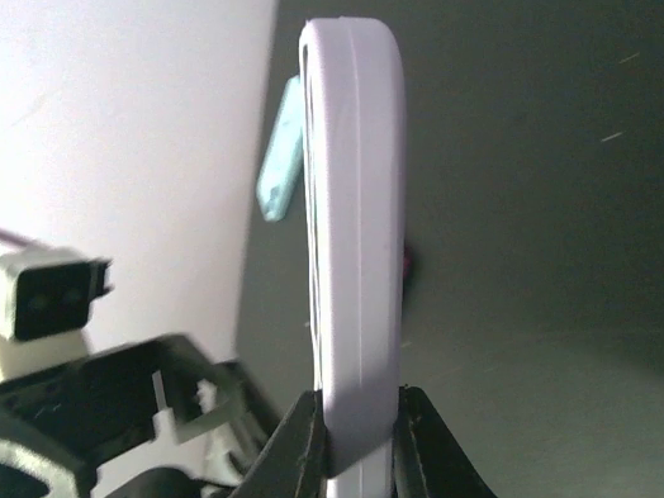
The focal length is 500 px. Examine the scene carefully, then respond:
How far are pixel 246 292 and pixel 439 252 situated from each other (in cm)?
39.3

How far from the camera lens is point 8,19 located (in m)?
0.59

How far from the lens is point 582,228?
0.21 meters

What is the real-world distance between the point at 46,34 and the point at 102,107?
4.02 inches

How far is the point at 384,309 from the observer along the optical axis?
71 millimetres

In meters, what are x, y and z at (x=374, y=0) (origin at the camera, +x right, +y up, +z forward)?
(0.034, 0.200, 0.394)

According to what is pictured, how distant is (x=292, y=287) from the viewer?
0.50 meters

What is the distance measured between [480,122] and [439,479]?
24.3 cm

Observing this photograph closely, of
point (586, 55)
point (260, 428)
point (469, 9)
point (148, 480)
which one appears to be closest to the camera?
point (586, 55)

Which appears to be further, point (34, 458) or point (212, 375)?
point (212, 375)

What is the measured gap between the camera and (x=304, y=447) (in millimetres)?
68

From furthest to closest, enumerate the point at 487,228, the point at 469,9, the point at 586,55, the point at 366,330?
the point at 469,9 → the point at 487,228 → the point at 586,55 → the point at 366,330

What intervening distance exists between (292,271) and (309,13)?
27.4 centimetres

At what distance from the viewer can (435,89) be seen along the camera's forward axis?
311 millimetres

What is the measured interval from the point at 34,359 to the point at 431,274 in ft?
0.74

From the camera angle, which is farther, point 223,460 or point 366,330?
point 223,460

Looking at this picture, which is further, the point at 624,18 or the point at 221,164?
the point at 221,164

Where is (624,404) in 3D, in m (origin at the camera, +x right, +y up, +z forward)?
(0.112, -0.060, 0.186)

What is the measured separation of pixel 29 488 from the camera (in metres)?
0.22

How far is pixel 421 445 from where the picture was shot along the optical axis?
0.07 meters

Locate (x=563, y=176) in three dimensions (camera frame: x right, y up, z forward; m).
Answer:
(0.104, 0.032, 0.219)

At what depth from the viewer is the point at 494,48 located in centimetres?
26.4

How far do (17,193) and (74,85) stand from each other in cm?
15.3
